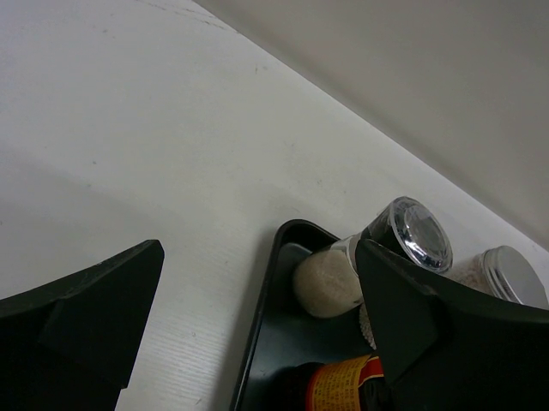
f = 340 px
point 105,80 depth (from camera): 33.0 centimeters
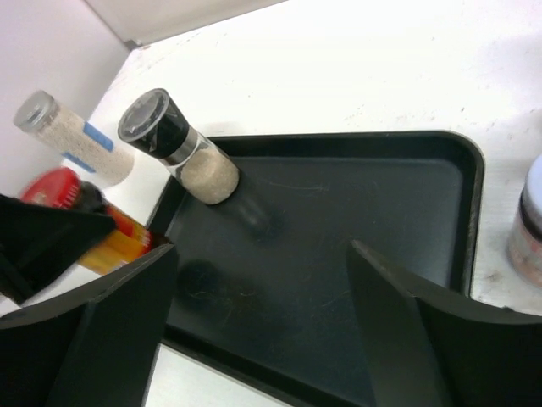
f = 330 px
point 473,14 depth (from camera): 35.7 centimeters
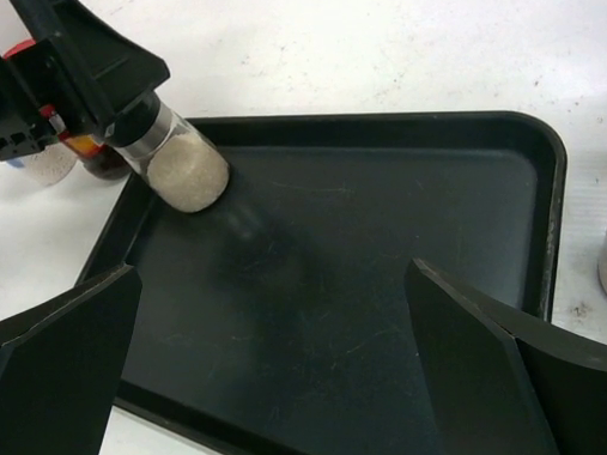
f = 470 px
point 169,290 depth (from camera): 37.1 centimeters
